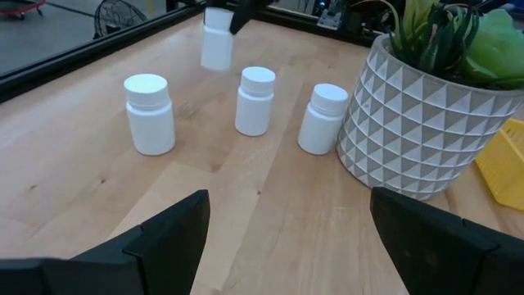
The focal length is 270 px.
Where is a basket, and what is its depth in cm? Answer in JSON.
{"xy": [499, 160], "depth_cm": 29.3}
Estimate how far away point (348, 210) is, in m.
0.250
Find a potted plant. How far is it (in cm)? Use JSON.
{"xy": [439, 93], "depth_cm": 19.7}
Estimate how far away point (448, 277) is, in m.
0.067
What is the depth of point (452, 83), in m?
0.191
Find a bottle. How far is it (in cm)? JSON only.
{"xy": [148, 106], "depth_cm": 22.8}
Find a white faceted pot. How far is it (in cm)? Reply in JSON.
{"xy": [422, 121], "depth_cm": 21.2}
